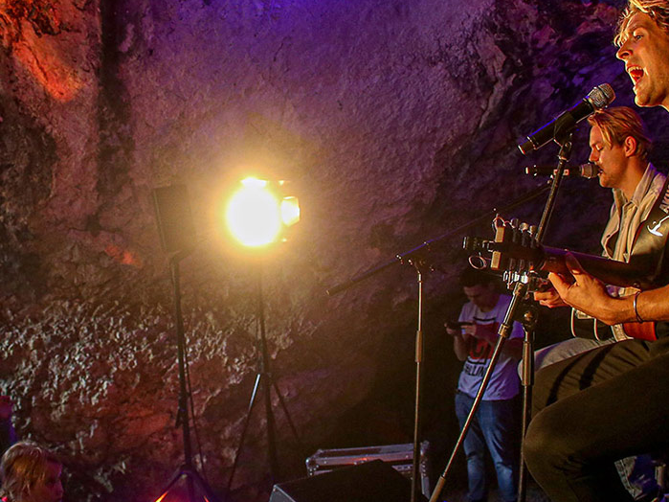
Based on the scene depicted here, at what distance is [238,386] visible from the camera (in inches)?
191

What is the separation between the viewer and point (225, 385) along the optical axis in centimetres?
483

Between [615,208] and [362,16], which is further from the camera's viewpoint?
[362,16]

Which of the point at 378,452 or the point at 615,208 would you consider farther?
the point at 378,452

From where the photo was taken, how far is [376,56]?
170 inches

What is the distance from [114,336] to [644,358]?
12.4ft

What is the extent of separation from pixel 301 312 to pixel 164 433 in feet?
4.50

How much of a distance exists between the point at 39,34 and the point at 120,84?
22.5 inches

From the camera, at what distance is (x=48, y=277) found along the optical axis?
471 centimetres

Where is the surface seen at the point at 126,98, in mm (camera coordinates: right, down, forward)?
(-1418, -1042, 4424)

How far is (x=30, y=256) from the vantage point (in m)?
4.65

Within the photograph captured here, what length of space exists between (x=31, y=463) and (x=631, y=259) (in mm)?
2603

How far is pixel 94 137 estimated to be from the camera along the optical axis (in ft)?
14.6

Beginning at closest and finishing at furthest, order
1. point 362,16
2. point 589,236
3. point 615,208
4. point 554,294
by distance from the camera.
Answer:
point 554,294 < point 615,208 < point 362,16 < point 589,236

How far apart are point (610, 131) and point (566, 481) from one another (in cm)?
181

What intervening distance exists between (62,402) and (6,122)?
2.03 metres

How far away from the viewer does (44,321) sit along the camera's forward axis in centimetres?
476

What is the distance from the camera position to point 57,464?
9.61ft

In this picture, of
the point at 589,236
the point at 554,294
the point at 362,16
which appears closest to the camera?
the point at 554,294

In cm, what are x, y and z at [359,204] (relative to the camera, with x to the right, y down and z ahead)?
(18, -33, 466)

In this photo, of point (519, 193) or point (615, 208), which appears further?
point (519, 193)

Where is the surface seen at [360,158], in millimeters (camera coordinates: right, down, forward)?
(182, -648, 4534)

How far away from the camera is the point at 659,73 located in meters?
2.00
